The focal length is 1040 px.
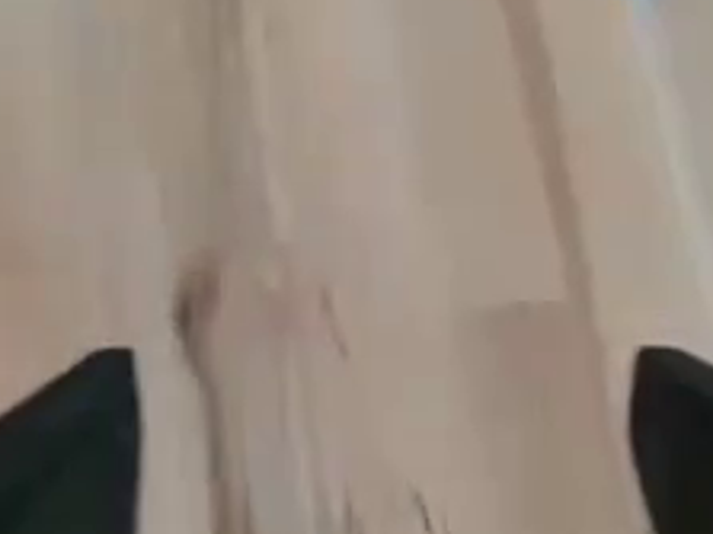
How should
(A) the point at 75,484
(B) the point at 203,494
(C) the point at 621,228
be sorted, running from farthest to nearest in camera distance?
(C) the point at 621,228
(B) the point at 203,494
(A) the point at 75,484

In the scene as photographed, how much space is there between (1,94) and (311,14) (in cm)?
11.5

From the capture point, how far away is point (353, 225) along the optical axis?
0.350 meters

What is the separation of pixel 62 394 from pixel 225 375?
0.241 m

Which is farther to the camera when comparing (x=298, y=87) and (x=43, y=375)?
(x=298, y=87)

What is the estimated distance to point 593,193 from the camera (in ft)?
1.175

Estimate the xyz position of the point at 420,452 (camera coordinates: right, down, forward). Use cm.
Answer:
(1.9, 5.7, 32.7)

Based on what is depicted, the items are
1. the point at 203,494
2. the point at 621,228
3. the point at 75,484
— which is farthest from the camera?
the point at 621,228

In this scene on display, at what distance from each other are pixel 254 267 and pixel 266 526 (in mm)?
83

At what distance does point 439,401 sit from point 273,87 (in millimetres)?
124

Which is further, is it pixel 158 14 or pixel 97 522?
pixel 158 14

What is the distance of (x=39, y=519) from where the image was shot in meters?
0.072

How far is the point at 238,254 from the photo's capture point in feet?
1.130

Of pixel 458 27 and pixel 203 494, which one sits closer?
pixel 203 494

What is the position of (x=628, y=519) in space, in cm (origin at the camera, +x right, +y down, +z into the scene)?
(8.2, 7.7, 32.4)

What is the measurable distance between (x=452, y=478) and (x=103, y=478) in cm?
24.7

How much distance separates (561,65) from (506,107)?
0.087ft

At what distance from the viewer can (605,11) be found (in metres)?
0.382

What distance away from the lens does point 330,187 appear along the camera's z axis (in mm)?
354

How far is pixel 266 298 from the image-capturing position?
0.340 metres

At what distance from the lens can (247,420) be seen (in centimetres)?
32.7

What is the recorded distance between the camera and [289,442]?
1.068 ft

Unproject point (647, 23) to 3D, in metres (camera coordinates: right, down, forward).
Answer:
(0.105, -0.089, 0.381)
